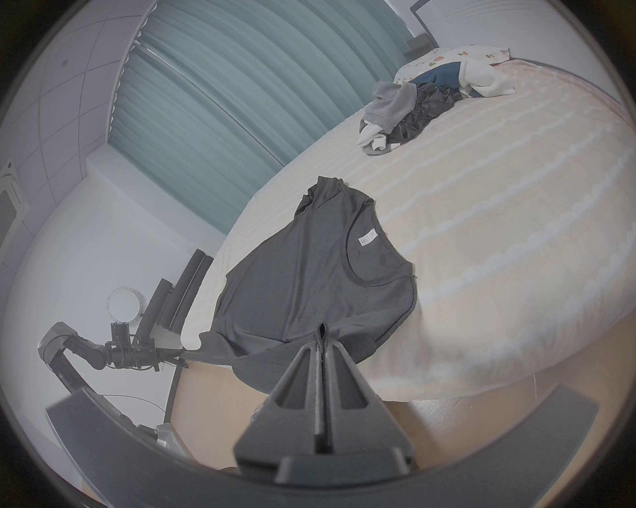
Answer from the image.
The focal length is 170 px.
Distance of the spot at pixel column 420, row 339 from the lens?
14.3 cm
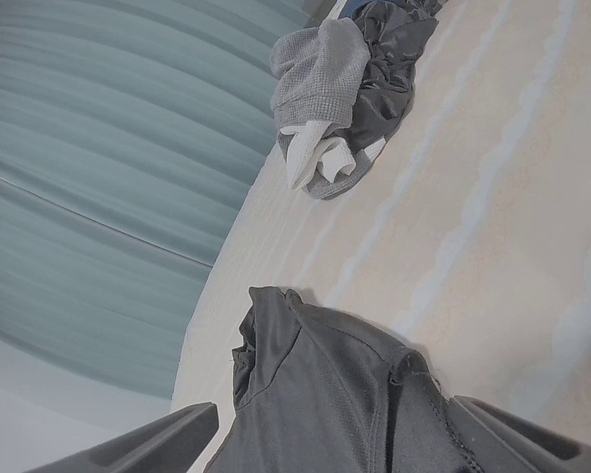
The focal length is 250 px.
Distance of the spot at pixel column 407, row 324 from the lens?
13.1 cm
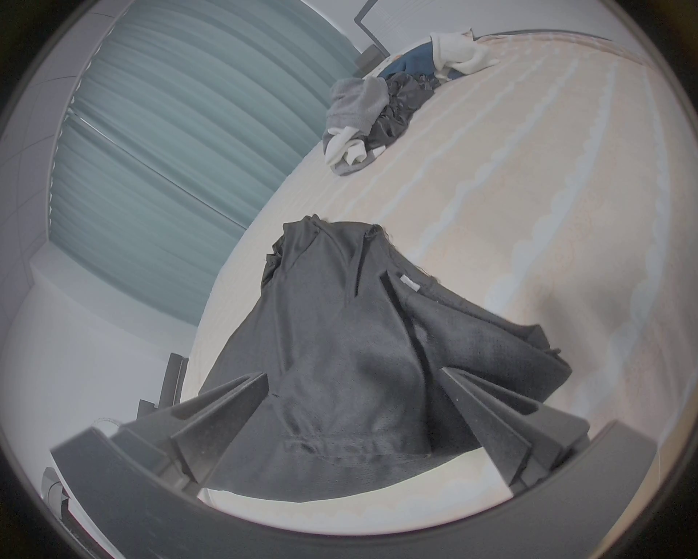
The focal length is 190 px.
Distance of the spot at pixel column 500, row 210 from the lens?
11.5 cm
